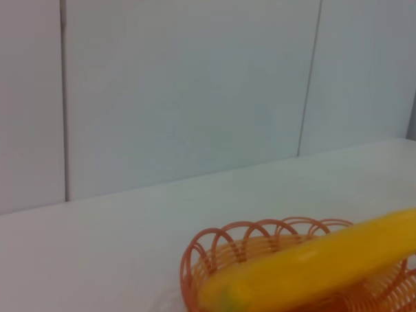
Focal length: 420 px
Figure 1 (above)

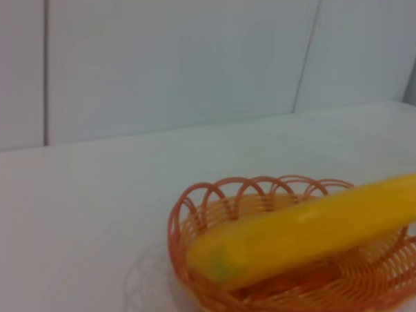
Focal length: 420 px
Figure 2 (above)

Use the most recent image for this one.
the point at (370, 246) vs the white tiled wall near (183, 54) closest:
the point at (370, 246)
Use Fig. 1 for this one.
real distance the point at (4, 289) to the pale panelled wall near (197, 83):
0.310 m
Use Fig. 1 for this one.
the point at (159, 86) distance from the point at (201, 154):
0.117 m
